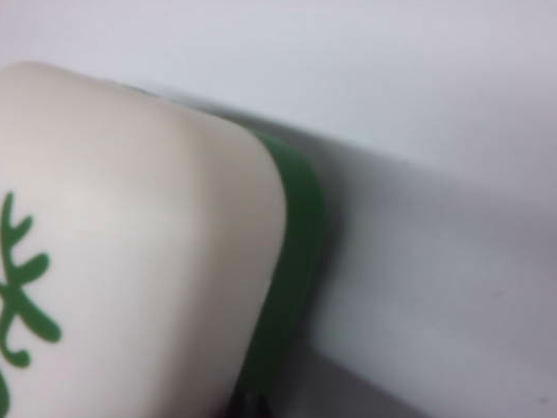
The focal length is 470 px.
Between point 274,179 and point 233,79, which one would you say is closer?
point 274,179

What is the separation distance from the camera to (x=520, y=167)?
0.331 feet

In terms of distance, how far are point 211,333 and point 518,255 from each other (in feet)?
0.22

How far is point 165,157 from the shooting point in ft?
0.28

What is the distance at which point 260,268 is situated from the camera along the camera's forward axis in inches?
3.56

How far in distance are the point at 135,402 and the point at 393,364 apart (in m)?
0.06

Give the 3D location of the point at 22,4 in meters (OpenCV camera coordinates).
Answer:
(-0.116, -0.092, 0.222)

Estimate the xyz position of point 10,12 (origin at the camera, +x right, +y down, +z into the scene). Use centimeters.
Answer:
(-12.4, -9.1, 22.7)

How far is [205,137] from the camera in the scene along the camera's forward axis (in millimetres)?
89

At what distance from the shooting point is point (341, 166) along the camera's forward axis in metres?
0.12

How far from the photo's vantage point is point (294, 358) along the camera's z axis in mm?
128

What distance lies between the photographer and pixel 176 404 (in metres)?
0.08

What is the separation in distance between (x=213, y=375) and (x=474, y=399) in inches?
2.32

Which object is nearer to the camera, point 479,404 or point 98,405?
point 98,405

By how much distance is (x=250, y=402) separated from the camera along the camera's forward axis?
3.63 inches

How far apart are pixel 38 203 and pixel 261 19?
87mm

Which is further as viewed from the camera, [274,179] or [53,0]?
[53,0]

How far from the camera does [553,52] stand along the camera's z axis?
99mm

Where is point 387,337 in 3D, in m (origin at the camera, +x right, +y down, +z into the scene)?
(0.027, 0.031, 0.115)

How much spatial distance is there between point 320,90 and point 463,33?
0.04 meters

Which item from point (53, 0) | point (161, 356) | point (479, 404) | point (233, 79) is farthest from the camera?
point (53, 0)

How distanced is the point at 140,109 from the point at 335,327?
0.07 meters

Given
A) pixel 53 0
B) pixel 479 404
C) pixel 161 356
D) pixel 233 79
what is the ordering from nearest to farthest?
pixel 161 356, pixel 479 404, pixel 233 79, pixel 53 0
